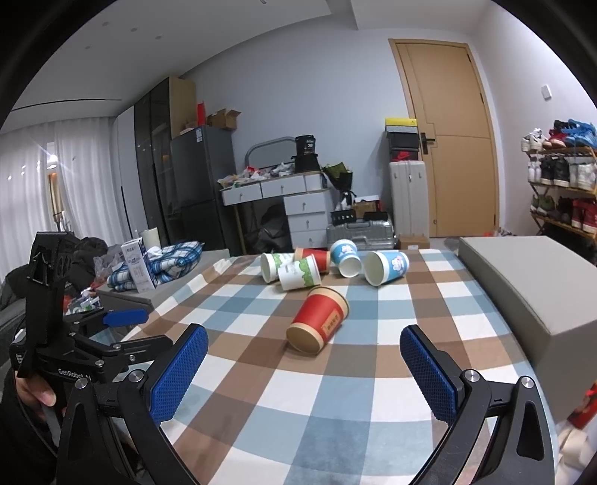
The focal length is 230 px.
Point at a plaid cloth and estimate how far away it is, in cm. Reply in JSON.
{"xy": [264, 413], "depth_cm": 20.9}
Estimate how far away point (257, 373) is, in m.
0.273
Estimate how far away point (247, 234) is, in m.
2.250
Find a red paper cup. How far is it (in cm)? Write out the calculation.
Position in the image: (322, 313)
Edge pixels: (300, 351), (336, 291)
Size in pixels = sqrt((336 - 300)**2 + (351 - 291)**2) = 70 px
True size ~ 9.9 cm
Distance from the camera = focal length * true size / size in pixels = 230 * 9.9 / 70 = 32.5 cm
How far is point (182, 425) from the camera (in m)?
0.185
